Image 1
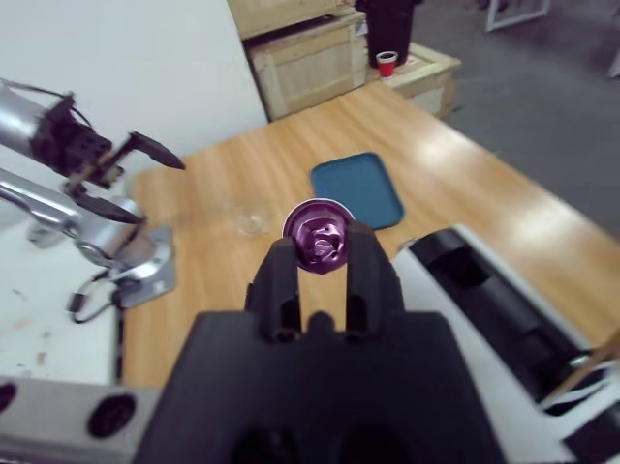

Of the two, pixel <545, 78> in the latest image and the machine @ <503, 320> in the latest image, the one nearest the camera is the machine @ <503, 320> in the latest image.
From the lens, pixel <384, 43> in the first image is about one thousand two hundred seventy-three millimetres away.
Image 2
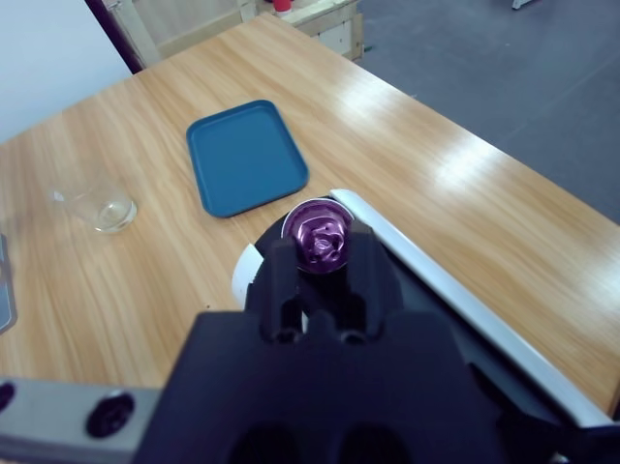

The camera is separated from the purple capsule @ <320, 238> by one hundred twenty millimetres.
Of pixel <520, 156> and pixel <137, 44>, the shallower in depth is pixel <137, 44>.
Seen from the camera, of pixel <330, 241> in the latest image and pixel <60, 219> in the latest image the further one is pixel <60, 219> in the latest image.
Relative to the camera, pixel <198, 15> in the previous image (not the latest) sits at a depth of six hundred eighty-nine millimetres.
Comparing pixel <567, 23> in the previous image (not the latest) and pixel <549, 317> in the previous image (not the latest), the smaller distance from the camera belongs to pixel <549, 317> in the previous image (not the latest).
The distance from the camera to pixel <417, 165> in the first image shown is six hundred forty-nine millimetres.
